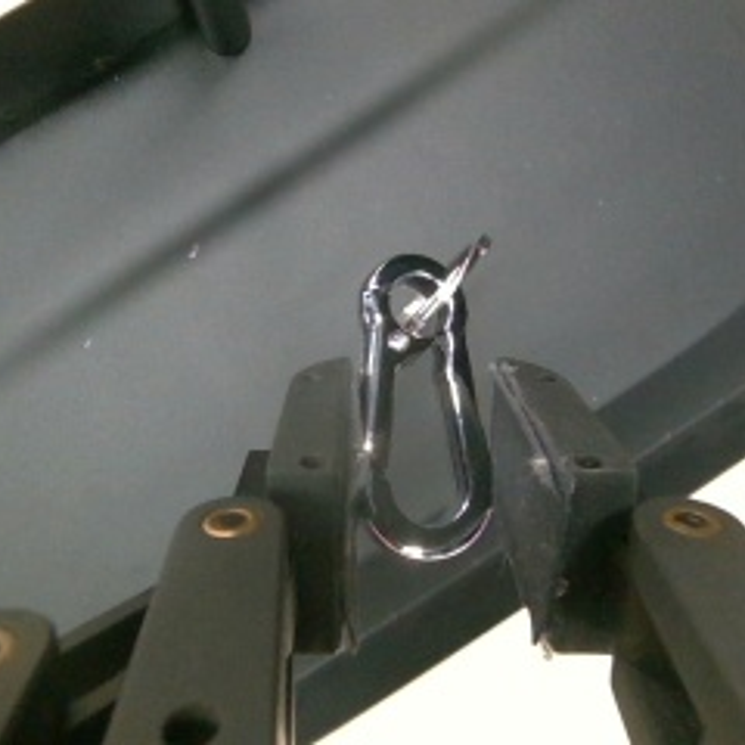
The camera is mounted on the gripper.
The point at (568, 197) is 0.0 centimetres above the table.
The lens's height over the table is 16.3 centimetres.
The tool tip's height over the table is 5.0 centimetres.
